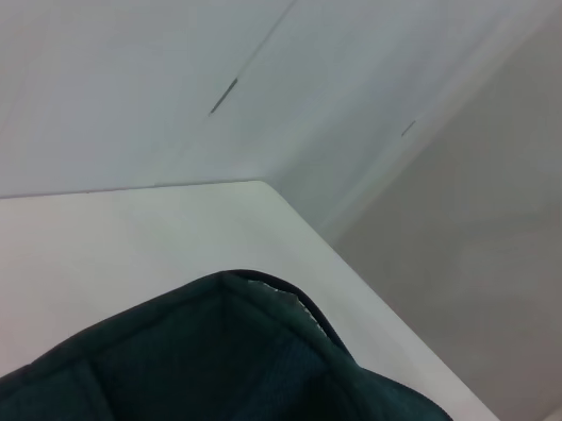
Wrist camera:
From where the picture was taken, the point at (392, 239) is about 1.67 metres away.
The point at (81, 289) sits 0.47 metres from the camera.
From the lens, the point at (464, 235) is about 1.61 metres away.
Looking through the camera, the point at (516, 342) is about 1.59 metres away.
